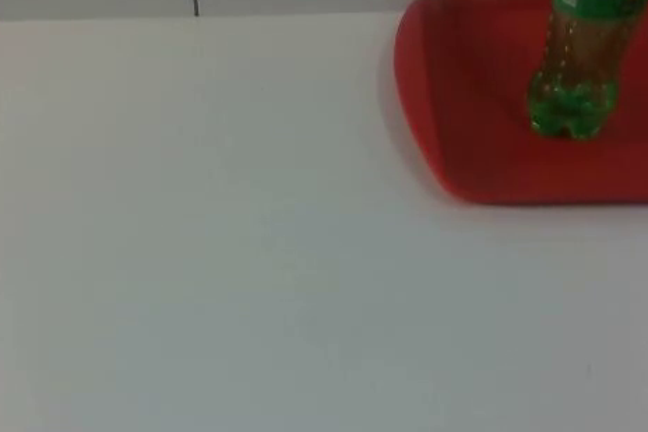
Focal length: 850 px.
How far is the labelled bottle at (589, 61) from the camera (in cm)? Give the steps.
True size ≈ 5.1 cm
Edges: (545, 50), (620, 69)
Size in the image = √((620 − 545)² + (69 − 50)²) = 77 px
Distance from the camera = focal length × true size / size in the image = 850 × 5.1 / 77 = 56.3 cm
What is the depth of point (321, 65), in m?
0.69
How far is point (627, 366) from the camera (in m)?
0.48
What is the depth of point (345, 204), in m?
0.58
